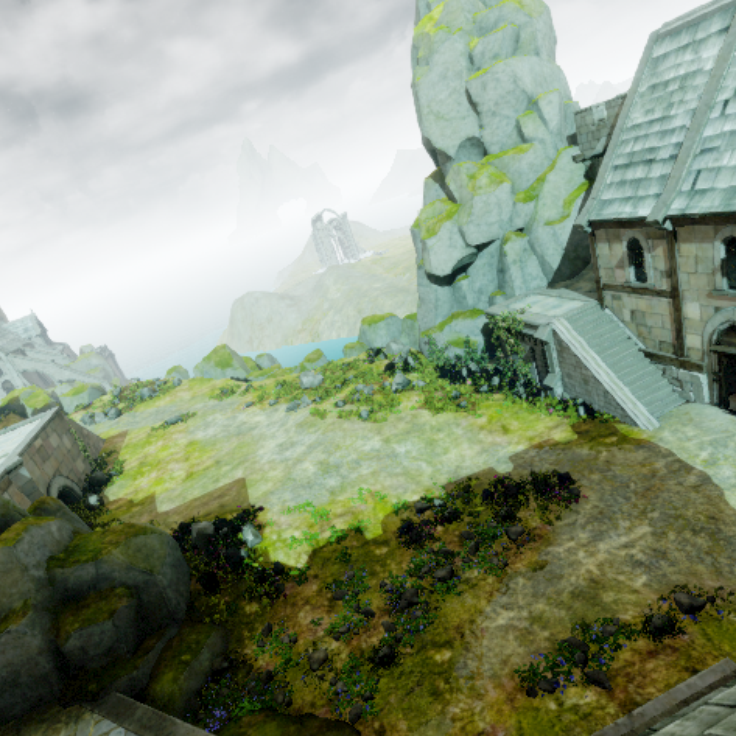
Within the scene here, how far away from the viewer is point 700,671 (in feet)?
36.1

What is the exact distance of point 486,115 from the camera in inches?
1154

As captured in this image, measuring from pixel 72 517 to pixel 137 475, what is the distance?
34.0 ft

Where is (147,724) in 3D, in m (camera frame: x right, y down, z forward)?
(-6.15, 9.92, 12.87)

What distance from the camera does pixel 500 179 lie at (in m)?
28.3

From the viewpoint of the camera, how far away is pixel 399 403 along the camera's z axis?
27.0 metres

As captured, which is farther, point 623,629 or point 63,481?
point 63,481

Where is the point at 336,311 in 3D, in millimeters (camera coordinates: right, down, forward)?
(-4749, -8013, 73606)

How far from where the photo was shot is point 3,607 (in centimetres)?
1469

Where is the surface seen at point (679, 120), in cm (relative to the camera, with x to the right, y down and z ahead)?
(1111, -881, 1927)

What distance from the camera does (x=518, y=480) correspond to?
64.7 feet

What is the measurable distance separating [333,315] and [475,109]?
150ft

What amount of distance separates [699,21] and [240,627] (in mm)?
27091

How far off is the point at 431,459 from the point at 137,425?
26847 millimetres

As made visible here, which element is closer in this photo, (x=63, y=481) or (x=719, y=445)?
(x=719, y=445)

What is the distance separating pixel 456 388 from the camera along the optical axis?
2735 centimetres

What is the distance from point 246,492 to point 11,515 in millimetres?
9383

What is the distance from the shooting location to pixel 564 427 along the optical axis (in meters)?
22.2

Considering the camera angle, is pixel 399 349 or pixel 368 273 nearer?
pixel 399 349

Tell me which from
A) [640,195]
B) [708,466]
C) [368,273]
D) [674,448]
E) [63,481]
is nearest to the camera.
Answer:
[708,466]

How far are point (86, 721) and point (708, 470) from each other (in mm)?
21162

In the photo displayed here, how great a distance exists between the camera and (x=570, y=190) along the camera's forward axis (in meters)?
28.0

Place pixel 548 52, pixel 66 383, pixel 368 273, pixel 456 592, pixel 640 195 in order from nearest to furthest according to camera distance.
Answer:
1. pixel 456 592
2. pixel 640 195
3. pixel 548 52
4. pixel 66 383
5. pixel 368 273
